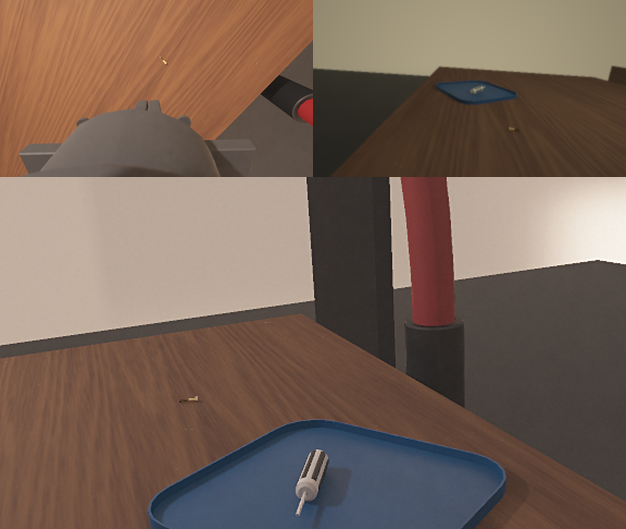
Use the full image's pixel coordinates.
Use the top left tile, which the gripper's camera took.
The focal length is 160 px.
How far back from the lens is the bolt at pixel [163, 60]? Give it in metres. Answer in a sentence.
From the viewpoint of this photo, the bolt at pixel [163, 60] is 0.395 m away.
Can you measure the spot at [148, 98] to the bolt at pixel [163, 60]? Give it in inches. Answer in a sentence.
The distance separating the spot at [148, 98] and the bolt at pixel [163, 60] is roughly 4.5 in.
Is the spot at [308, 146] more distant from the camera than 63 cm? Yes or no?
Yes.
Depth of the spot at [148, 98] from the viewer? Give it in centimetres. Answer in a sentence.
The spot at [148, 98] sits 44.2 cm from the camera.
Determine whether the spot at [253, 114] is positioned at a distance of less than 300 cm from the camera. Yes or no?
Yes.
